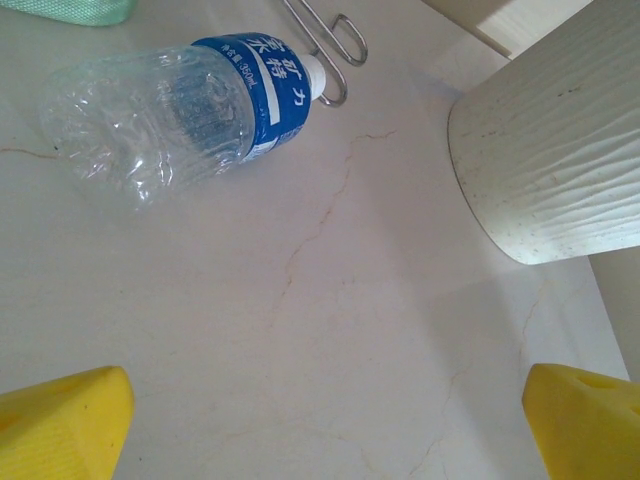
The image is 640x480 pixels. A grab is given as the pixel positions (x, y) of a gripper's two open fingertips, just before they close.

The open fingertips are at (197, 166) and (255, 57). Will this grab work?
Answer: No

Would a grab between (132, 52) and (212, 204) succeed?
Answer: Yes

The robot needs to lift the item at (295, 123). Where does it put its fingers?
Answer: [[151, 47], [242, 188]]

